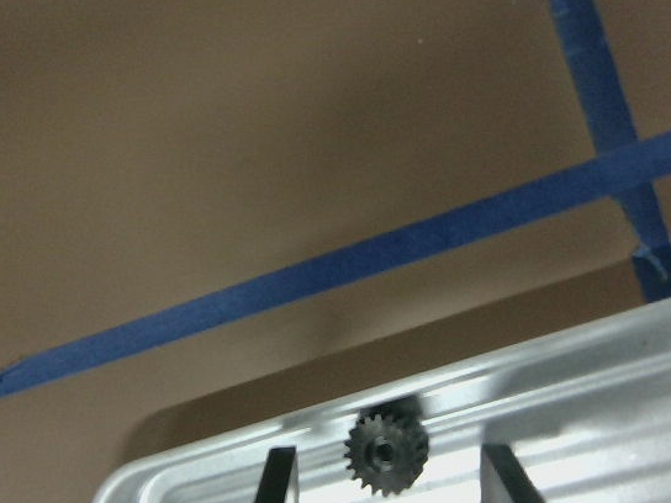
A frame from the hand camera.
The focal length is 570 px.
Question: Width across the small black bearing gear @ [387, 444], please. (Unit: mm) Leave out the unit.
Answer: 21

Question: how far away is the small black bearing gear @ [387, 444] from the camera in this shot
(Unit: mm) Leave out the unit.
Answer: 152

